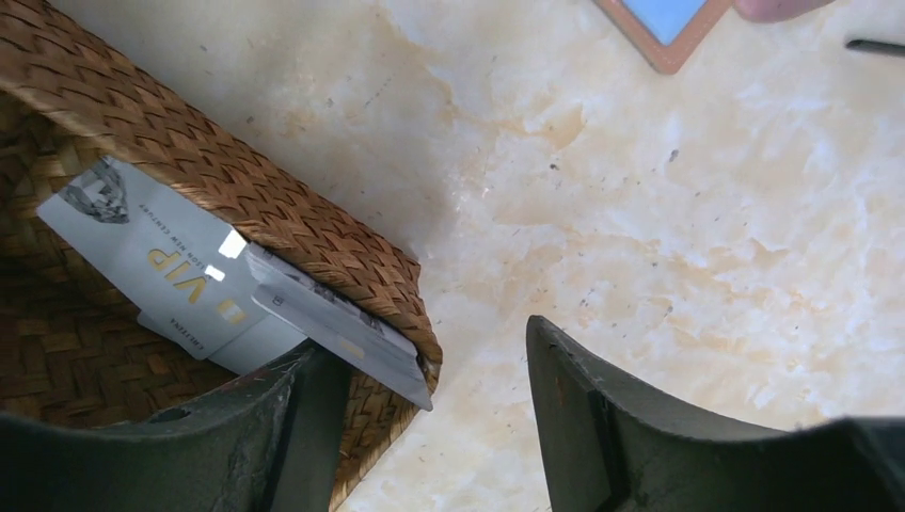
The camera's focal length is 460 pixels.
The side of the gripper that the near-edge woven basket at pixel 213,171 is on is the left.
